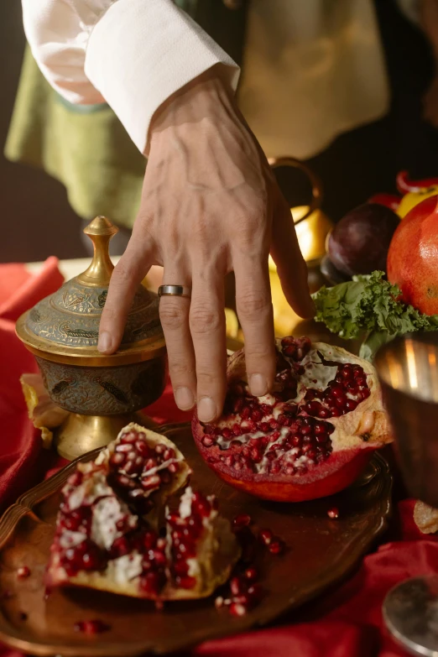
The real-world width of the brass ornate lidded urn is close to 7.6 cm.
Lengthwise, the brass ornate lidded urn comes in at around 13.0 cm.
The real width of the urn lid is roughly 8.0 cm.
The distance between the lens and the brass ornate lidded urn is 54.2 cm.
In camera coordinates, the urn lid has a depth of 56.1 cm.
